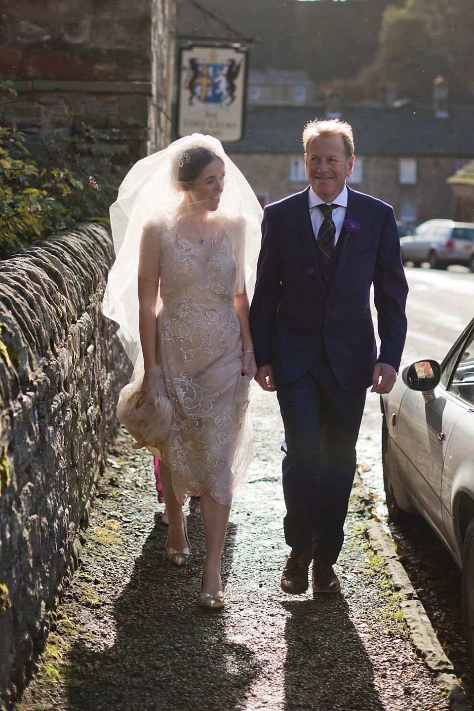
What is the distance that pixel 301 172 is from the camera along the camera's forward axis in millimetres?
52125

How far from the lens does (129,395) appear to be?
14.1 ft

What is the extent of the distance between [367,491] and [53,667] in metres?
3.20

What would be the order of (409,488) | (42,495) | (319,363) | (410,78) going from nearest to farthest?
(42,495)
(319,363)
(409,488)
(410,78)

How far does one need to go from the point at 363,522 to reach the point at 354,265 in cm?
197

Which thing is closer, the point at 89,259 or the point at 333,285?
the point at 333,285

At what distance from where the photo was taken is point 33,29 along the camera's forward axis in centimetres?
947

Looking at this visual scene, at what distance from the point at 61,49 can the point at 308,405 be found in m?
6.97

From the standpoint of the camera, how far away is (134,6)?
9391 mm

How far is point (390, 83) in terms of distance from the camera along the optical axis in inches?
2815

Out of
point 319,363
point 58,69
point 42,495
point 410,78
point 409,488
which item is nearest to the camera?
point 42,495

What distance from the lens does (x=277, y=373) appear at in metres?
4.06

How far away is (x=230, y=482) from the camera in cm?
412

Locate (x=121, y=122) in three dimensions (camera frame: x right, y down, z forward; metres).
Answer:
(-1.30, -2.62, 9.41)

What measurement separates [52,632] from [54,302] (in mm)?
1425

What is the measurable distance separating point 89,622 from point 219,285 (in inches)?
65.6

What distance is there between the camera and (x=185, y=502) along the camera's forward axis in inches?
223

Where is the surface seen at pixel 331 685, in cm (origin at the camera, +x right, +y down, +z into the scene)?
(37, 131, 334)

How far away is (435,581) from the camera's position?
448 centimetres

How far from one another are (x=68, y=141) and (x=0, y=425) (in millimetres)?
7283

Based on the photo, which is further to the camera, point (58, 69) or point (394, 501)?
point (58, 69)

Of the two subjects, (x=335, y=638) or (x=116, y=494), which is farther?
(x=116, y=494)

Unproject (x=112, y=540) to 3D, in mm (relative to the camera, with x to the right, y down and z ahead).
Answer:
(-699, 1042, 4727)
